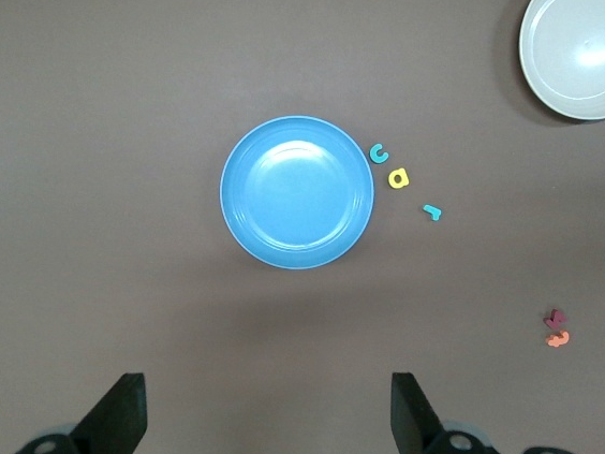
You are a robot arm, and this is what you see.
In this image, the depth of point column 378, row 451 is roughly 620 millimeters.
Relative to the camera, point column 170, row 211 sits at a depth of 558 millimeters.
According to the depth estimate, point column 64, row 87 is 529 millimeters from the camera.
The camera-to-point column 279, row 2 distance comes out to 523 millimeters.
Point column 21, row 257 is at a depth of 560 millimeters.
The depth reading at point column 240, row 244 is 543 millimeters.
